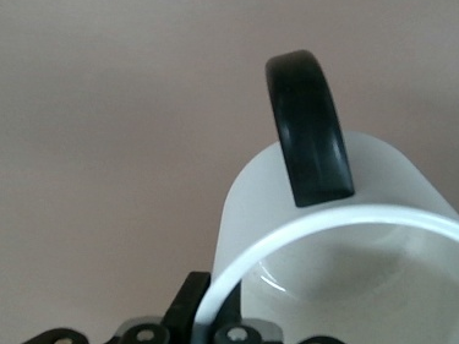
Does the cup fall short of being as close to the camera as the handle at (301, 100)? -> yes
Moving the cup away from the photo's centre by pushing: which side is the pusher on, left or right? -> left
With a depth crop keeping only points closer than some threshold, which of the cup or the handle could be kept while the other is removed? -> the handle
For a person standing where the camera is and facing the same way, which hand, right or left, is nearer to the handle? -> right
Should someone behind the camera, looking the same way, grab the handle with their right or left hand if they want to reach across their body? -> left
